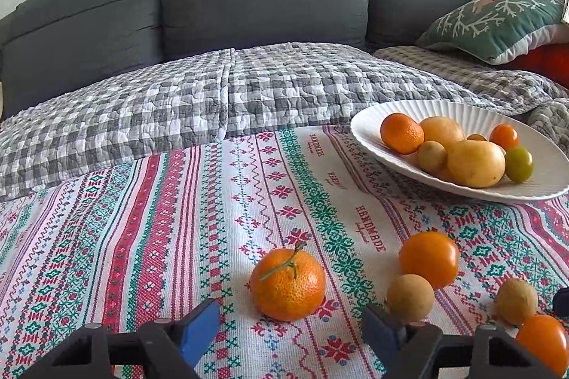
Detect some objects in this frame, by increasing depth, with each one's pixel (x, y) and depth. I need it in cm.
yellow potato: [516, 300]; 13.6 cm
yellow potato: [410, 298]; 14.8 cm
orange tomato: [286, 284]; 14.9 cm
orange tomato: [432, 256]; 16.3 cm
green tomato: [519, 164]; 20.8 cm
yellow potato: [472, 163]; 21.4 cm
yellow potato: [431, 155]; 23.6 cm
orange tomato: [504, 136]; 23.9 cm
orange tomato: [399, 132]; 24.2 cm
yellow potato: [446, 131]; 24.6 cm

